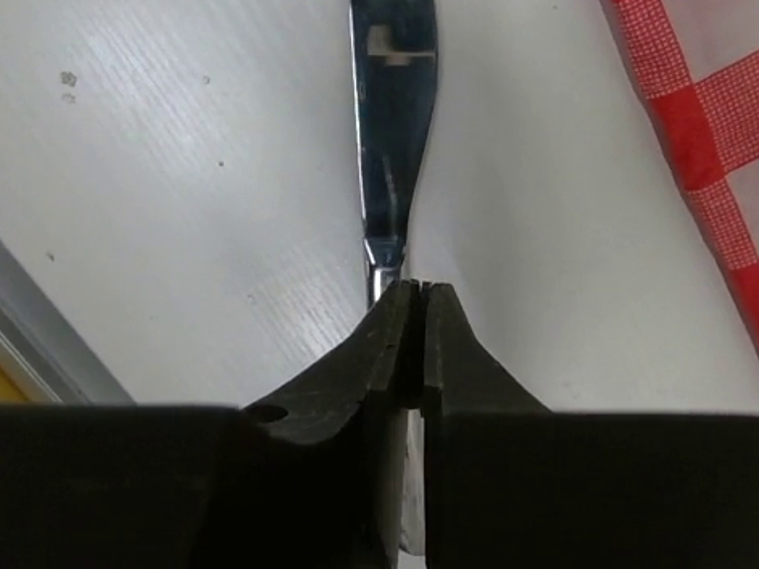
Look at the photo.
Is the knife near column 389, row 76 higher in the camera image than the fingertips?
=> yes
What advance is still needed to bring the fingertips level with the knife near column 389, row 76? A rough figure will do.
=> roughly 5 cm
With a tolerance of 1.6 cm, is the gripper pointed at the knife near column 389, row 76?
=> no
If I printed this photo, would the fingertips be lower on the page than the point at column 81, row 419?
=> no
